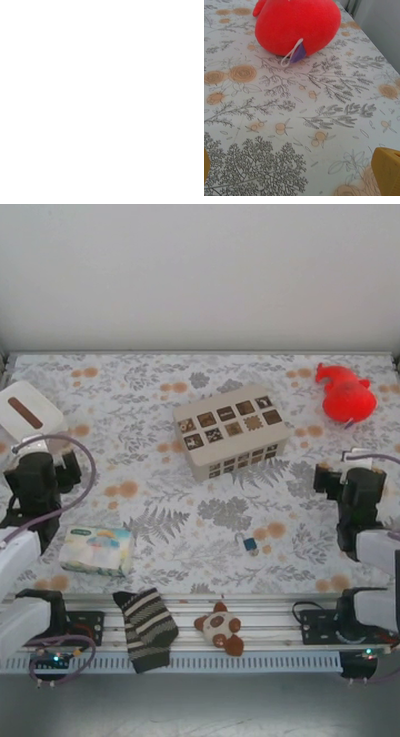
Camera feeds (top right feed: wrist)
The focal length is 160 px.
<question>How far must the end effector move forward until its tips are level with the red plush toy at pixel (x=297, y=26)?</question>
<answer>Approximately 15.4 cm.</answer>
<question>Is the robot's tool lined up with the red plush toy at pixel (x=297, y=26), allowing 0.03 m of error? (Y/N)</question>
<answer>N.</answer>
